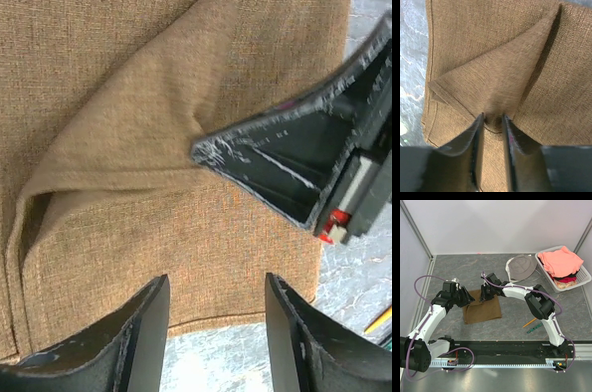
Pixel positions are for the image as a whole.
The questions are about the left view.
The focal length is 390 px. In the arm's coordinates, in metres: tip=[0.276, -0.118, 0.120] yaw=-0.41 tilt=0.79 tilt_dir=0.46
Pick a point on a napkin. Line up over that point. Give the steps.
Napkin: at (116, 113)
Where the gripper would land: (118, 219)
Gap right in the picture ~ -0.001 m
Gap up in the picture ~ 0.062 m
Picture right, in the arm's axes = (cos(yaw), sin(yaw)) = (cos(-0.41), sin(-0.41)) = (0.917, -0.399)
Picture up, in the arm's axes = (-sin(yaw), cos(yaw)) = (0.399, 0.917)
Move = gap right * picture right + gap up * picture up = -0.001 * (0.917, -0.399) + 0.062 * (0.399, 0.917) = (0.024, 0.057) m
Target = tip + move = (0.276, -0.118) + (0.024, 0.057) = (0.300, -0.061) m
Length of the move = sqrt(0.024**2 + 0.057**2) = 0.062 m
Lined up before the move (within 0.02 m)? 0.062 >= 0.02, so no
